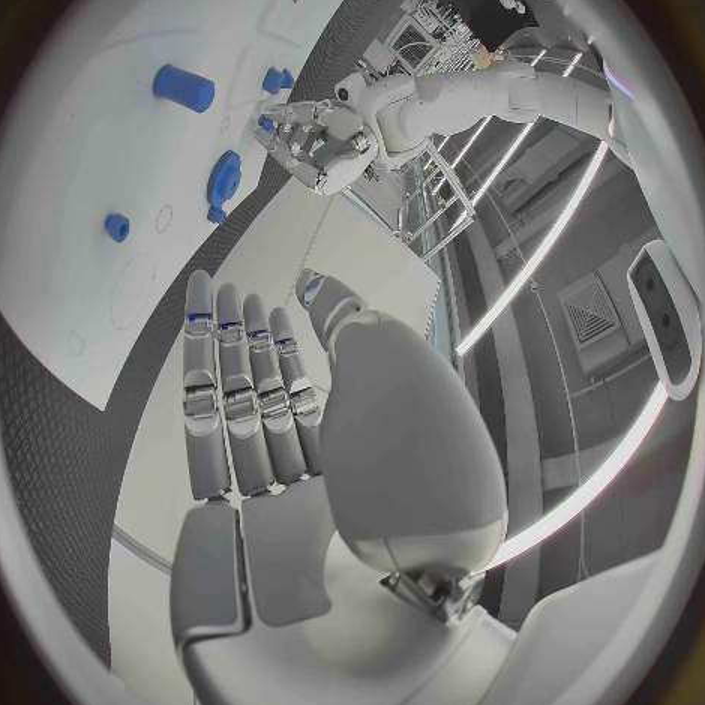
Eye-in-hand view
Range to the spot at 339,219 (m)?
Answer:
1.22 m
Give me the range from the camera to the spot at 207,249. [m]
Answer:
0.27 m
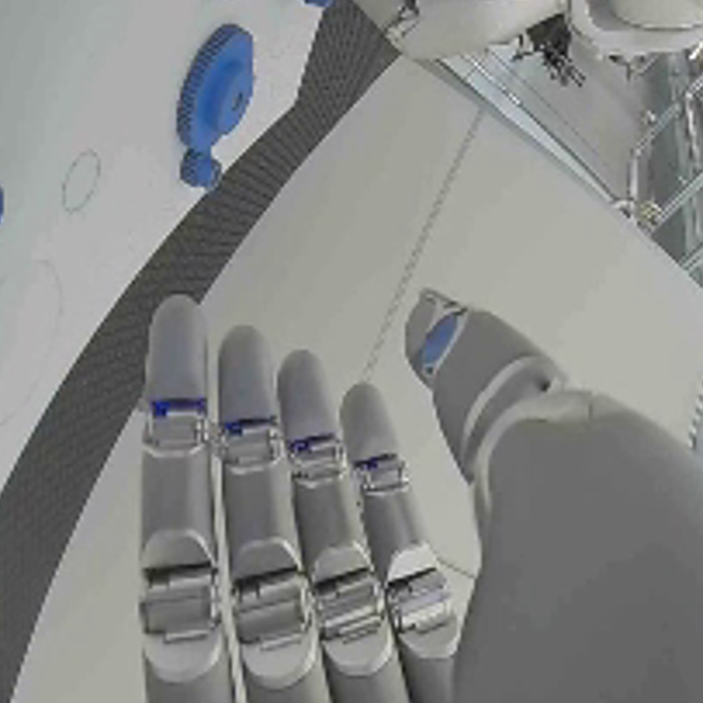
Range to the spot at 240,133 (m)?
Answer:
0.36 m
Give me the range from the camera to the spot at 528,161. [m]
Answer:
1.29 m
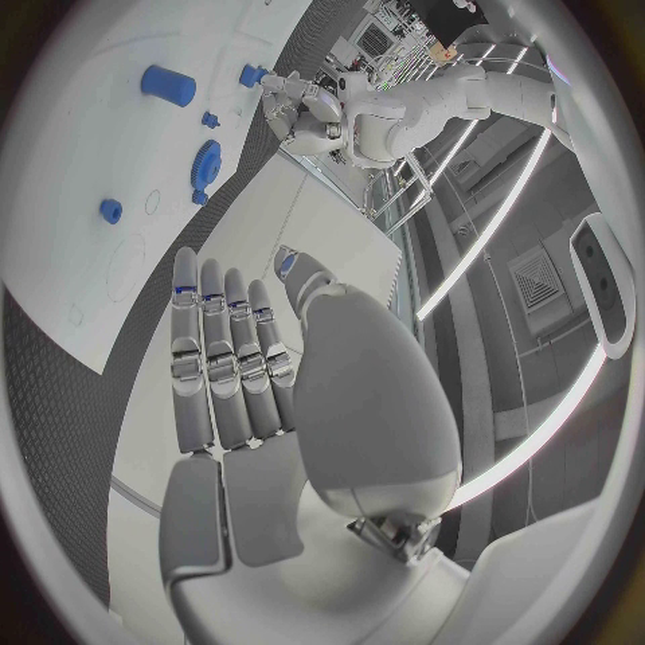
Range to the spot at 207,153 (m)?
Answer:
0.17 m
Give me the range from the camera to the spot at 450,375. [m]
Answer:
1.91 m
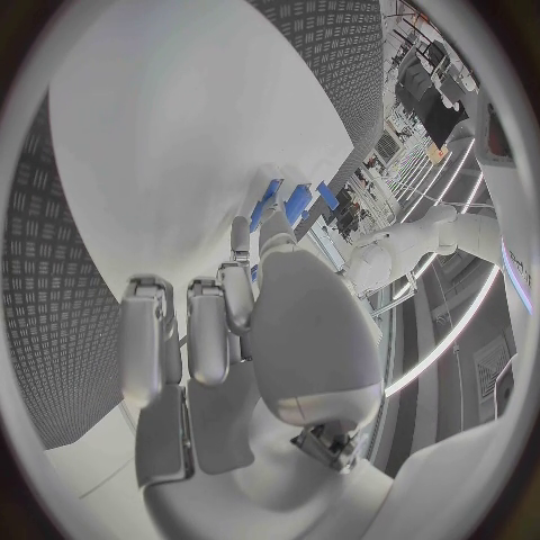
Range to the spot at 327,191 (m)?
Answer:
0.23 m
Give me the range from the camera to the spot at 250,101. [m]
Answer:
0.06 m
